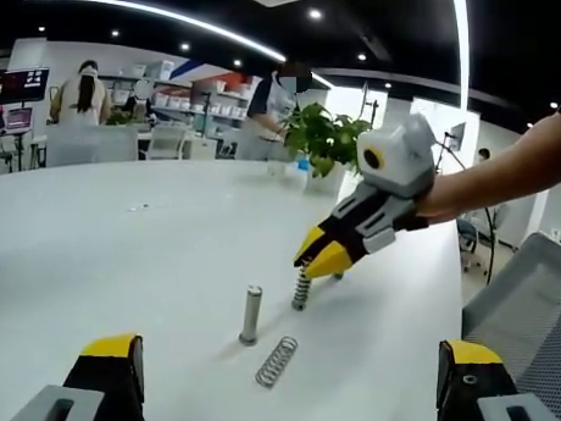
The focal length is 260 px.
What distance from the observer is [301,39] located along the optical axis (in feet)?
13.382

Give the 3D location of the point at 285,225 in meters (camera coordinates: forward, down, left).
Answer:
(0.534, 0.030, -0.011)

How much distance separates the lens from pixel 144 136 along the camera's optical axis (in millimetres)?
2677

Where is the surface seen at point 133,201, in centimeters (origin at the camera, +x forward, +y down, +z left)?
(50.8, -2.2, 33.0)

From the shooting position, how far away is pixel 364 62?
4381 mm

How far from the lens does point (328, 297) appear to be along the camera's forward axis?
303 millimetres

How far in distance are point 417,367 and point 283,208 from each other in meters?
0.509

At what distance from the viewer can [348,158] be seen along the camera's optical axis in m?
0.892

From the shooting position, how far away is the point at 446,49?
278.2 centimetres

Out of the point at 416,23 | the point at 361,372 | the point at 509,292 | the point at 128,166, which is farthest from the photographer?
the point at 416,23

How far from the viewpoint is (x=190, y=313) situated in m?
0.231

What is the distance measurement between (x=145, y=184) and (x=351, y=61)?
5189mm

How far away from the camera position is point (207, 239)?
15.81 inches

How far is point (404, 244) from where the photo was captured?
0.544m

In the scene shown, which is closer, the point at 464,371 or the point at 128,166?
the point at 464,371

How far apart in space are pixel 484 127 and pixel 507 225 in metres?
2.018

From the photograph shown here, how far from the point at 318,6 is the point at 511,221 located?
204.51 inches

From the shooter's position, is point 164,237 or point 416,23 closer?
point 164,237

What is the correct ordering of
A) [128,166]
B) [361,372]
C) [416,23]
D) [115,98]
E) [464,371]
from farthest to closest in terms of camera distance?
1. [115,98]
2. [416,23]
3. [128,166]
4. [361,372]
5. [464,371]

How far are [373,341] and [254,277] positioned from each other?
0.166 meters

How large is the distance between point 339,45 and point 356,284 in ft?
16.166

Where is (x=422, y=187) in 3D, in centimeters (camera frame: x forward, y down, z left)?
(23.5, -2.5, -14.6)

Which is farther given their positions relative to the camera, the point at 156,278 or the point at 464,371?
the point at 156,278
